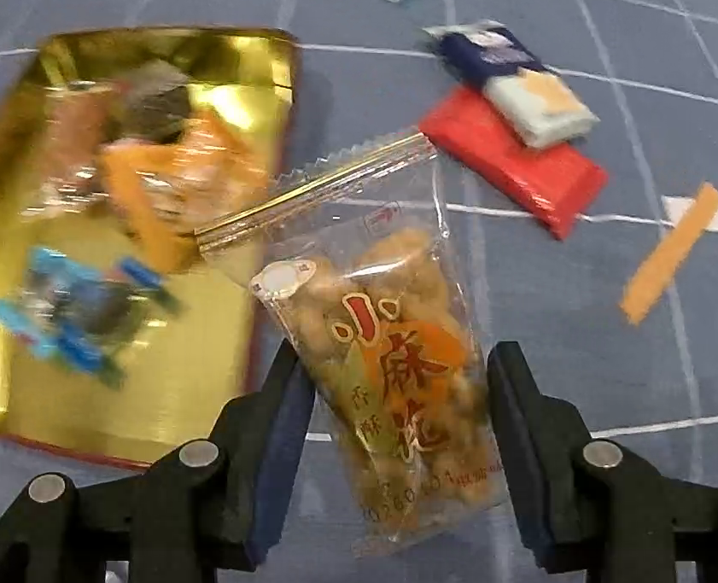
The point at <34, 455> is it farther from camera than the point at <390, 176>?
Yes.
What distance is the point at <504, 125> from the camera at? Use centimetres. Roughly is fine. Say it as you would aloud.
Twenty-nine centimetres.
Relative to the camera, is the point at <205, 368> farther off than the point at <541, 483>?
Yes.
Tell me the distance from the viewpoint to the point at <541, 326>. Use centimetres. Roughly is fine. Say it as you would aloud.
Twenty-six centimetres.
